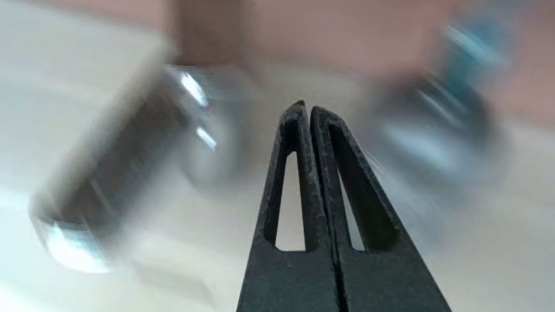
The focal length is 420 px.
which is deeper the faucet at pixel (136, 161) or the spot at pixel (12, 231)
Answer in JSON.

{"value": "spot at pixel (12, 231)"}

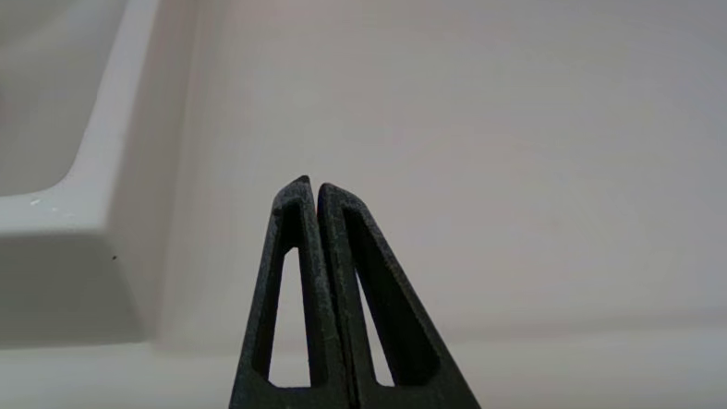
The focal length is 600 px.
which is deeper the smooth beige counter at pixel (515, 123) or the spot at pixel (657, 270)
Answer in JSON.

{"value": "smooth beige counter at pixel (515, 123)"}

